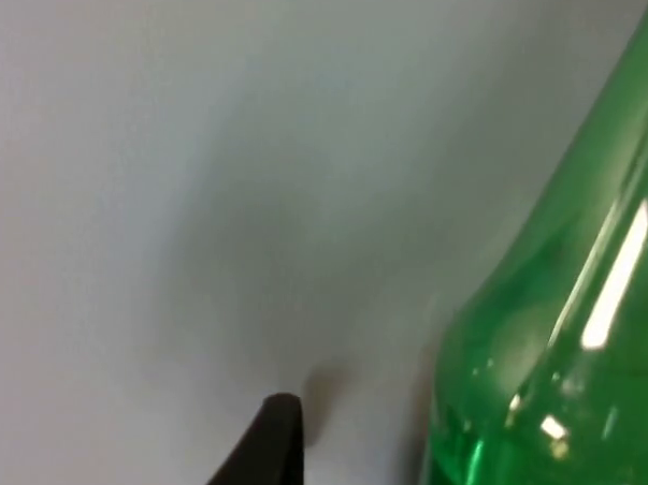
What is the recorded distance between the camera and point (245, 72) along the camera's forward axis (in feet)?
0.35

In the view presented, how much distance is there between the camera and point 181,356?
0.12 metres

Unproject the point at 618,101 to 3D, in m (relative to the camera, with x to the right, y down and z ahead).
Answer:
(0.046, -0.022, 0.104)

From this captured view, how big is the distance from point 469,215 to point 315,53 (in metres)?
0.04

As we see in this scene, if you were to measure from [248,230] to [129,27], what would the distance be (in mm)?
38

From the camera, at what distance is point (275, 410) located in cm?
10.7

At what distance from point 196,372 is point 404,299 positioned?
0.04m

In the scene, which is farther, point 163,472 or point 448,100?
point 163,472

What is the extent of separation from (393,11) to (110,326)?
0.07 meters

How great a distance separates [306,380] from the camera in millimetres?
120

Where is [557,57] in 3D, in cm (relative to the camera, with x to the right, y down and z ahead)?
(3.6, -2.9, 10.3)

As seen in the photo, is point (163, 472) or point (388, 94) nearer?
point (388, 94)

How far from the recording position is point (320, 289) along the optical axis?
116 mm

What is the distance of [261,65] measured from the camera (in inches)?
4.21

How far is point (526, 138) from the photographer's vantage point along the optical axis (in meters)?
0.11

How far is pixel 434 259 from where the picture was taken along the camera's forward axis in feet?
0.37

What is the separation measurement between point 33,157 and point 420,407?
81 mm

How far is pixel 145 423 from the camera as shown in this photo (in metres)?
0.12

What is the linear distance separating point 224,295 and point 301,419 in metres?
0.03

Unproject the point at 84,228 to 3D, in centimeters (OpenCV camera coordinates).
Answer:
(-4.2, -0.3, 11.6)
